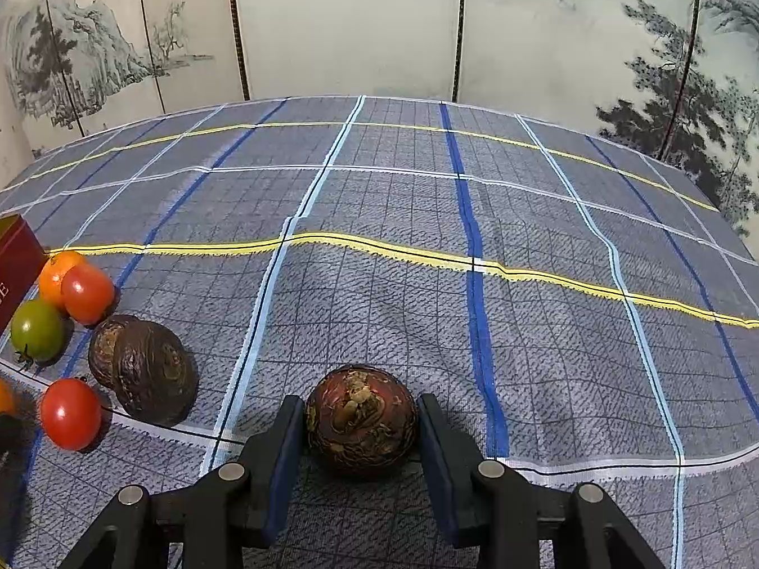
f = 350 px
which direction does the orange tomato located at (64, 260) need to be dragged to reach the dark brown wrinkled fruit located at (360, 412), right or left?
right
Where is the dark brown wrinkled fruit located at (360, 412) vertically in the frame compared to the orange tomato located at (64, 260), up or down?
down
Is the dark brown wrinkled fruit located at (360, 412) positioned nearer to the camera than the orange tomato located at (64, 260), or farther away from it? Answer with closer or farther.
closer
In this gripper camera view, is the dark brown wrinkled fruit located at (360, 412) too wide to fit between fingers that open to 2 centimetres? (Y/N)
Y
